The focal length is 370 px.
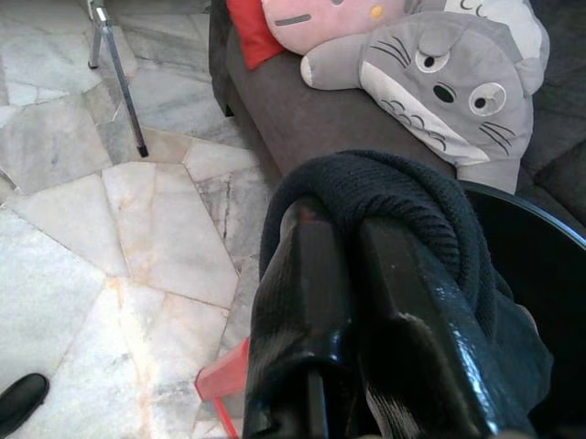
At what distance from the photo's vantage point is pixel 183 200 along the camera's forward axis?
103.6cm

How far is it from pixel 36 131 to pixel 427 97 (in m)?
1.04

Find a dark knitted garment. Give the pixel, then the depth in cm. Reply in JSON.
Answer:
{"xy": [385, 197], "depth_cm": 7.7}

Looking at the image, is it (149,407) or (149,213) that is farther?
(149,213)

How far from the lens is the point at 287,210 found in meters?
0.09

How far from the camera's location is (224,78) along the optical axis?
1.09 metres

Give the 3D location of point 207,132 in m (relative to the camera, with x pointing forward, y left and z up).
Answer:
(1.187, 0.277, 0.266)

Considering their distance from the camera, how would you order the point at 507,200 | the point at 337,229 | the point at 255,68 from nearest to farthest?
the point at 337,229 → the point at 507,200 → the point at 255,68

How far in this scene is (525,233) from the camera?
0.35 meters

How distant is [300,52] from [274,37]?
78mm

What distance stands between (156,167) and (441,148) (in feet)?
2.54

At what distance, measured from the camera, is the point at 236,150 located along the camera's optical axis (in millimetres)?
1175

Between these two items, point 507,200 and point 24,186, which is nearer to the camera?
point 507,200

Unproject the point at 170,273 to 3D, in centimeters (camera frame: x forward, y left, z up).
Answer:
(92.1, 30.7, -14.7)

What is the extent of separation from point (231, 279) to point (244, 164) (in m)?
0.38

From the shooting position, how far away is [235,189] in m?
1.10

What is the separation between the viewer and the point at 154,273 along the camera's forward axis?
2.989 ft

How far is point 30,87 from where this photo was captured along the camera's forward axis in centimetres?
111.4
